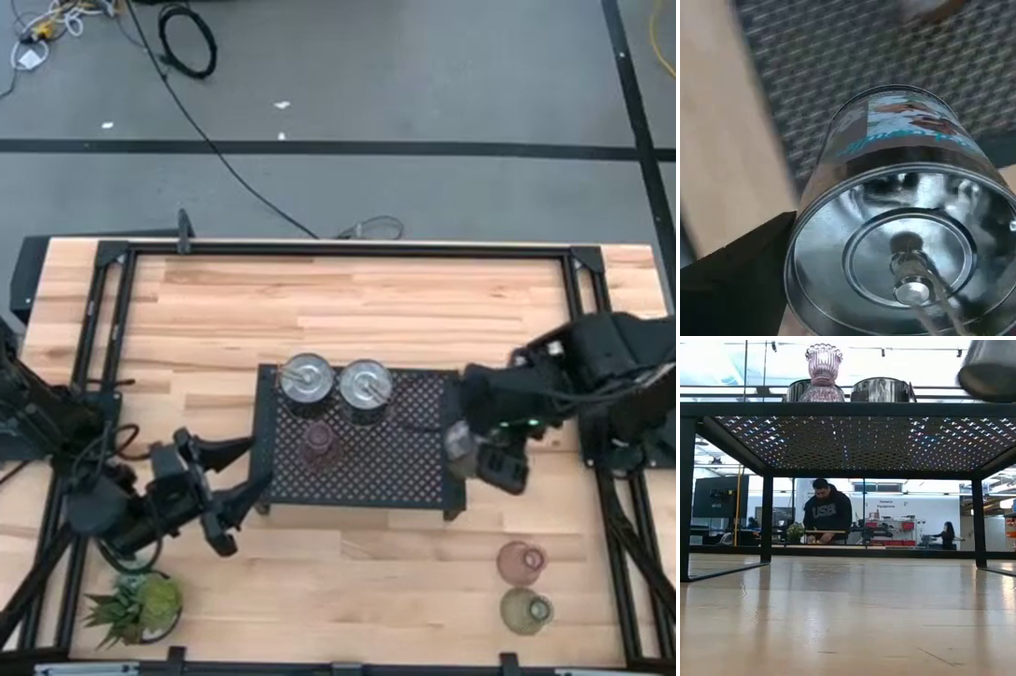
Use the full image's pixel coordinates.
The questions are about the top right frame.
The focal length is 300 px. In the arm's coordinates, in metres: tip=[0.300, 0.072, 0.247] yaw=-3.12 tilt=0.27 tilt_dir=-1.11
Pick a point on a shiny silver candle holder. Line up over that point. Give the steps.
Shiny silver candle holder: pixel (913, 237)
Going straight down, the gripper lands at: (903, 221)
Gap right in the image ≈ 0.004 m
Gap up in the image ≈ 0.002 m
Image right, in the arm's axes = (cos(yaw), sin(yaw)) = (cos(-3.12), sin(-3.12)) = (-1.000, -0.022)
Image up, in the arm's axes = (-sin(yaw), cos(yaw)) = (0.022, -1.000)
Move = gap right × image right + gap up × image up = 0.004 × (-1.000, -0.022) + 0.002 × (0.022, -1.000) = (-0.004, -0.002) m
New position = tip + move = (0.300, 0.072) + (-0.004, -0.002) = (0.296, 0.070) m
Length of the move = √((-0.004)² + (-0.002)²) = 0.004 m
Already lined up (within 0.02 m)? 0.004 < 0.02, so yes
